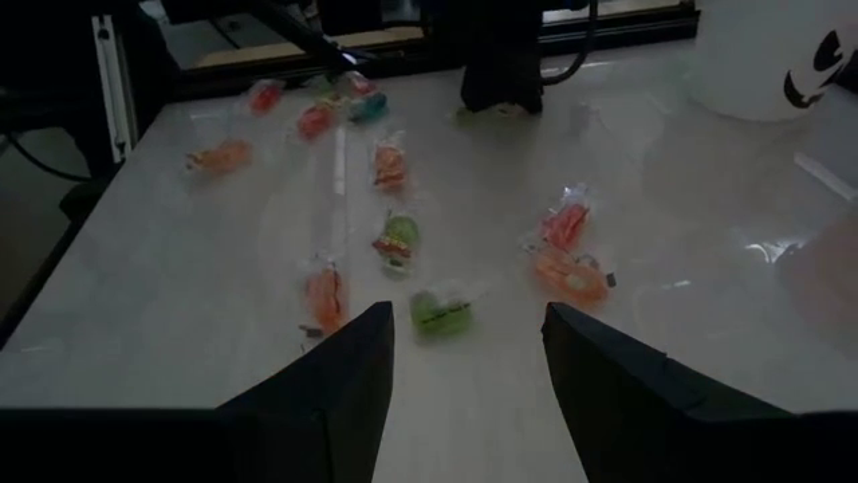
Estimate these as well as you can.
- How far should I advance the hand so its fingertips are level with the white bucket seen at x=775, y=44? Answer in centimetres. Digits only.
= 29.1
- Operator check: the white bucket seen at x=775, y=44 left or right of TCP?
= right
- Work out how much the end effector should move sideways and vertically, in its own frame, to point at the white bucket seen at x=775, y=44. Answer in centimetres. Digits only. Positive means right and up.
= [26.9, 8.3]
